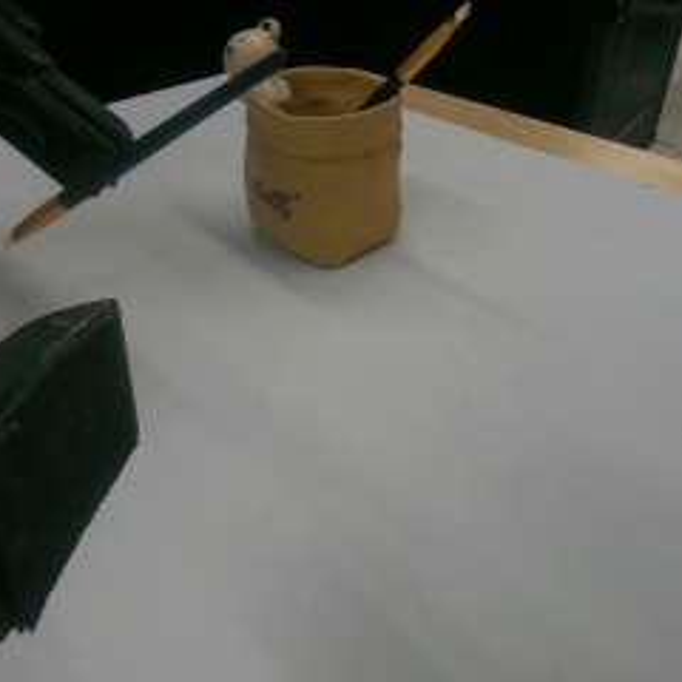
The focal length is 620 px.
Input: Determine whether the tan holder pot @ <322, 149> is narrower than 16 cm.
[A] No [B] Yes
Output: B
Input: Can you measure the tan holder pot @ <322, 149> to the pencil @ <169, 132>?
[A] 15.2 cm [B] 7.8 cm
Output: B
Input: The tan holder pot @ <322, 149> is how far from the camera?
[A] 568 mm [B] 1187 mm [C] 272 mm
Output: C
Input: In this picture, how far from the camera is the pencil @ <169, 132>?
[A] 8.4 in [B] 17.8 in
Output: A
